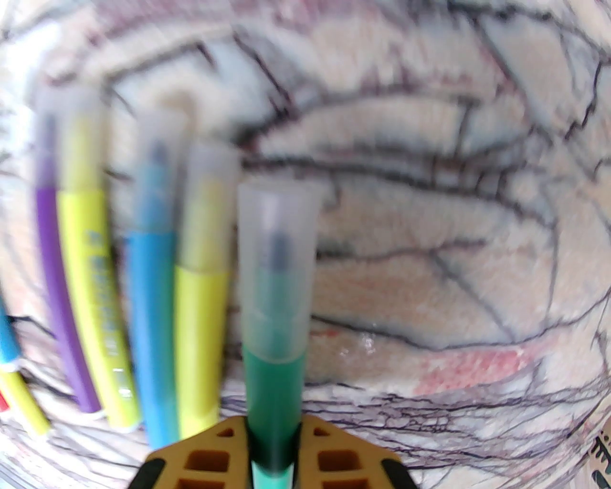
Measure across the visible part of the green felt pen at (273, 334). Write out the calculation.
Physical size ≈ 1.4 cm
Endpoints: (242, 334), (308, 334)
Size in the image = 308 - 242 = 66 px
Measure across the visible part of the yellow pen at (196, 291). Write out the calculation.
Physical size ≈ 1.6 cm
Endpoints: (175, 289), (227, 294)
Size in the image = √((227 - 175)² + (294 - 289)²) = 52 px
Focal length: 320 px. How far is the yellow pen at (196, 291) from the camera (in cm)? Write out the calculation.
Distance = focal length × physical size / size in the image = 320 × 1.6 / 52 = 9.8 cm
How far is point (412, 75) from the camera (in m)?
0.085
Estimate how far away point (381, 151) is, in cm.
9.1
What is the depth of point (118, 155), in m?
0.094
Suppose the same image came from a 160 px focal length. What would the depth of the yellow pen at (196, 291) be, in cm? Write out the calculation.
Distance = focal length × physical size / size in the image = 160 × 1.6 / 52 = 4.9 cm
